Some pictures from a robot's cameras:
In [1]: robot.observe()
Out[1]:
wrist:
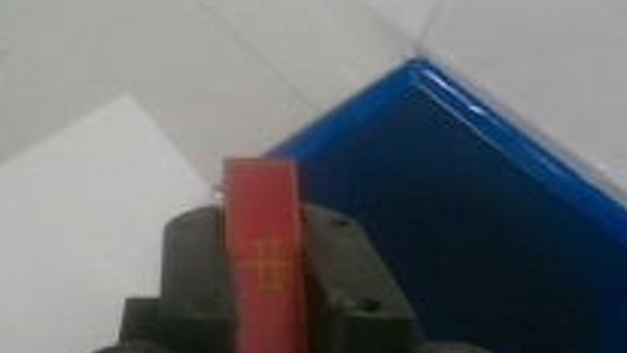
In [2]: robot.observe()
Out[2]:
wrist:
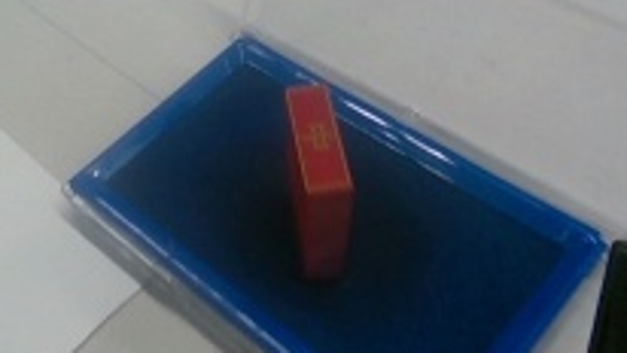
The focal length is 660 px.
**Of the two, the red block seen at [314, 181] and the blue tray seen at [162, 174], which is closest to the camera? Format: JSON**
{"answer": "red block"}

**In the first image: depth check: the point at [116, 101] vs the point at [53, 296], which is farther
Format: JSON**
{"answer": "point at [116, 101]"}

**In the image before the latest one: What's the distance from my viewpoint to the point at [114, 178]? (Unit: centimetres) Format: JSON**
{"answer_cm": 22.1}

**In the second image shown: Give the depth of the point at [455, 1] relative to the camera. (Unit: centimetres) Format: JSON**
{"answer_cm": 26.9}

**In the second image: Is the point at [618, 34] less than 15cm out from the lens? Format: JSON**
{"answer": false}

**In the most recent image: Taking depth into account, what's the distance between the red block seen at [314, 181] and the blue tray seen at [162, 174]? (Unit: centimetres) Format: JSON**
{"answer_cm": 7.1}

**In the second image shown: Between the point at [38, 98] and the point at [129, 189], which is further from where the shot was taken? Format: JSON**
{"answer": "point at [38, 98]"}

